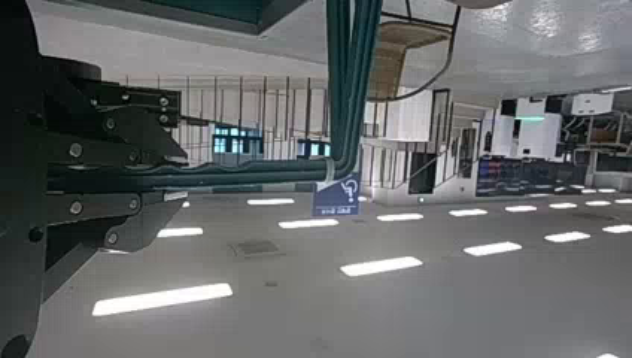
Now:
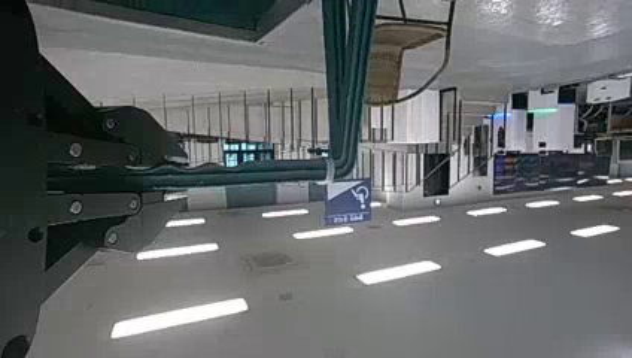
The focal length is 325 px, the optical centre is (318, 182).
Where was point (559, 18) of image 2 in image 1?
[555, 30]
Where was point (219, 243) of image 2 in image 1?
[205, 228]
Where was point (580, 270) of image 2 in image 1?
[552, 273]
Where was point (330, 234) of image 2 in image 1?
[315, 225]
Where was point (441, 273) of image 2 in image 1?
[424, 269]
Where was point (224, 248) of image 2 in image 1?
[209, 233]
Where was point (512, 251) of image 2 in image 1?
[490, 252]
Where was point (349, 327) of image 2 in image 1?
[332, 316]
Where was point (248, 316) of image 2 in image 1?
[233, 301]
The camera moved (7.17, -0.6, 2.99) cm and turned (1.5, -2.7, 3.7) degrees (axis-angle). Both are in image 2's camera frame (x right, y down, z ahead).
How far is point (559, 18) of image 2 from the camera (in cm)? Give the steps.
In image 1: (555, 30)
Lens distortion: small
Without the rotation = (555, 30) rotated by (-1.5, 2.7, -3.7) degrees = (566, 19)
Disparity in x = 566 − 559 = 7 px, too small to triangulate
Depth ≈ 246.5 cm
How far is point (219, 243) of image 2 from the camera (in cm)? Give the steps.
In image 1: (205, 228)
Lens distortion: small
Without the rotation = (205, 228) rotated by (-1.5, 2.7, -3.7) degrees = (225, 243)
Disparity in x = 225 − 219 = 6 px, too small to triangulate
Depth ≈ 544.2 cm
